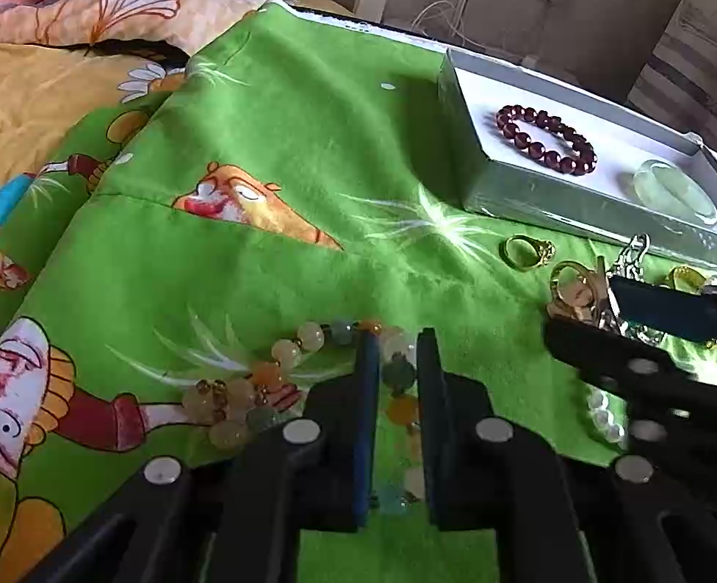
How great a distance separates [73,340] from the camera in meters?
0.131

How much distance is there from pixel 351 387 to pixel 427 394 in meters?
0.017

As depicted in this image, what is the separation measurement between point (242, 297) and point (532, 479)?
0.399 ft

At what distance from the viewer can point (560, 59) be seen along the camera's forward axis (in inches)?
38.35

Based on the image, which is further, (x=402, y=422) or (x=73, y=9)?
(x=73, y=9)

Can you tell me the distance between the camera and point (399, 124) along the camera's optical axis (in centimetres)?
26.9

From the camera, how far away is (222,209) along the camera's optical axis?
0.601 ft

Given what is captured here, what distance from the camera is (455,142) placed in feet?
0.814

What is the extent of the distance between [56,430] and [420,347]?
0.113 metres

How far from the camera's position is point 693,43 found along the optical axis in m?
0.624

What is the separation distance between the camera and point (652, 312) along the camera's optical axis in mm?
152

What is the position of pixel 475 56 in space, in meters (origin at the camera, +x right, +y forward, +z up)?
(0.092, 0.316, 0.186)

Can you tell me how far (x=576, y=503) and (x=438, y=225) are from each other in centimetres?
15.8

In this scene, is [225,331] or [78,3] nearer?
[225,331]

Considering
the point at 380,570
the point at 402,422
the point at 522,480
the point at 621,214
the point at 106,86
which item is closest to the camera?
the point at 522,480

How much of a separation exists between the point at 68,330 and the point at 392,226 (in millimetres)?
142

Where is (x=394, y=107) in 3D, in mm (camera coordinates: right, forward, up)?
(23, 286, 123)

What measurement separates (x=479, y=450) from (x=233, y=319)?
0.338 ft

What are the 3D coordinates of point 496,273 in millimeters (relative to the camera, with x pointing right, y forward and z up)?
(63, 200, 8)

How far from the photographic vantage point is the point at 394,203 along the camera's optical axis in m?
0.213

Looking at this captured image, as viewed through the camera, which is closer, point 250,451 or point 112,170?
point 250,451

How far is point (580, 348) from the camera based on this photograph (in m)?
0.142

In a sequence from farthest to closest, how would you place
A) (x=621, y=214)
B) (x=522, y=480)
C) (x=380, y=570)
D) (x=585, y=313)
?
(x=621, y=214)
(x=585, y=313)
(x=380, y=570)
(x=522, y=480)
